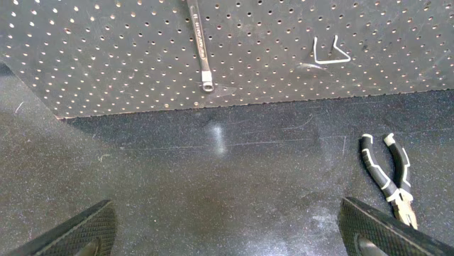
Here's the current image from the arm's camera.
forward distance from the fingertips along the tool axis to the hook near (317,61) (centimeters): 27.8
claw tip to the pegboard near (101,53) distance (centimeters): 31.8
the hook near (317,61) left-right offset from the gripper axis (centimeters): right 12.0
